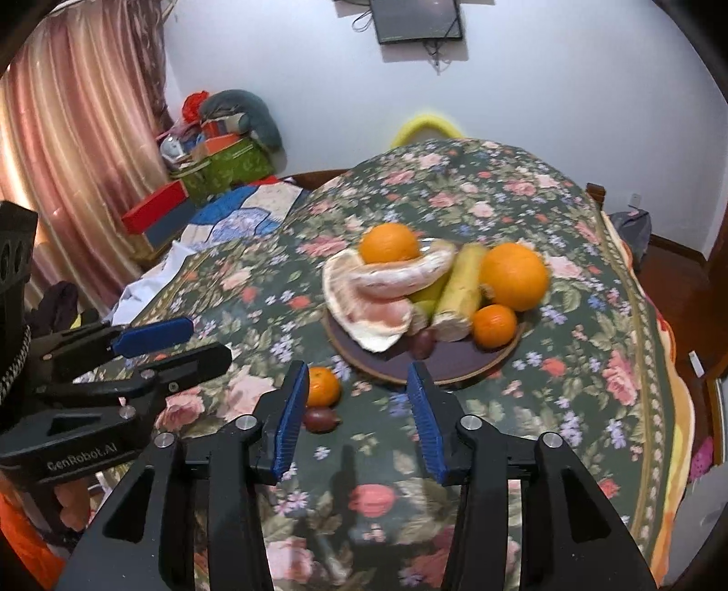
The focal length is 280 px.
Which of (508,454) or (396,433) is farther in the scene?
(396,433)

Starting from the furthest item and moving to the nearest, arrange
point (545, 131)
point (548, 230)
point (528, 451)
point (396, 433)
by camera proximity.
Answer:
point (545, 131) → point (548, 230) → point (396, 433) → point (528, 451)

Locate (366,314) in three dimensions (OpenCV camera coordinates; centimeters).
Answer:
(0.9, 1.1, 23.8)

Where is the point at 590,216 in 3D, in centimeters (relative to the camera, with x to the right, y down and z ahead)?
(42.7, -15.4, 36.0)

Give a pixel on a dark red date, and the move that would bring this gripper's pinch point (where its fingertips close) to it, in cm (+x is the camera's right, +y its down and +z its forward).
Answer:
(423,342), offset (5.5, -0.3, 9.6)

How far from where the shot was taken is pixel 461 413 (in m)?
0.083

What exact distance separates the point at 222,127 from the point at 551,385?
1826 millimetres

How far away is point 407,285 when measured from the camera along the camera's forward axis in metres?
0.221

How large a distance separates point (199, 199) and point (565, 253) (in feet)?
5.799

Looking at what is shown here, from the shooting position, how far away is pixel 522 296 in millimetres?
199

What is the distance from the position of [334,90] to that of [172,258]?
1179 millimetres

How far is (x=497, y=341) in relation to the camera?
0.656ft

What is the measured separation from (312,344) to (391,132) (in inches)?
55.17

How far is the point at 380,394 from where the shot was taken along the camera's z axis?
214 mm

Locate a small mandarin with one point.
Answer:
(495, 325)

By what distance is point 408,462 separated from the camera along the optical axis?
167 mm

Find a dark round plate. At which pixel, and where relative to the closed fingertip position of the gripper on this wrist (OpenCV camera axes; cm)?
(455, 362), offset (8.0, 1.2, 8.6)

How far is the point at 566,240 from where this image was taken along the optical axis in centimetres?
31.7

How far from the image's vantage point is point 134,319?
0.385m

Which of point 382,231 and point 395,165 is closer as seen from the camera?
point 382,231
